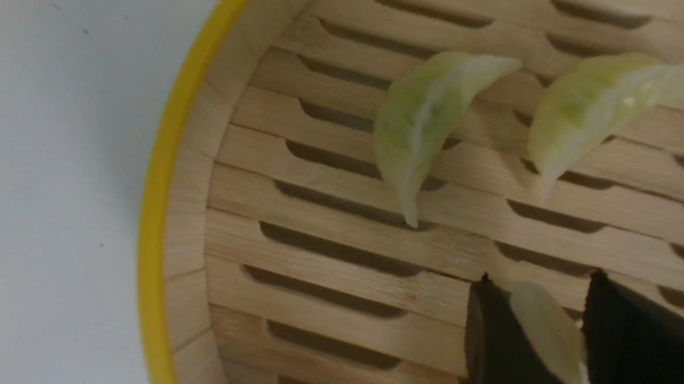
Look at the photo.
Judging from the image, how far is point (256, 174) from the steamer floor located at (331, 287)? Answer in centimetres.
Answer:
4.4 cm
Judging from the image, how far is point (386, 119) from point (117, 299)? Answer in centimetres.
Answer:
12.0 cm
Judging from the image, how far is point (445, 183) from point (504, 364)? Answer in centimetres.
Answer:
7.7 cm
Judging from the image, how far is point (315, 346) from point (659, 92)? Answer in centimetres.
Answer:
12.9 cm
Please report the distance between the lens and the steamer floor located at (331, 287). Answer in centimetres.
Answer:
15.2 cm
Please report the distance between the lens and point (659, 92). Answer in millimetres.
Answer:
144 mm
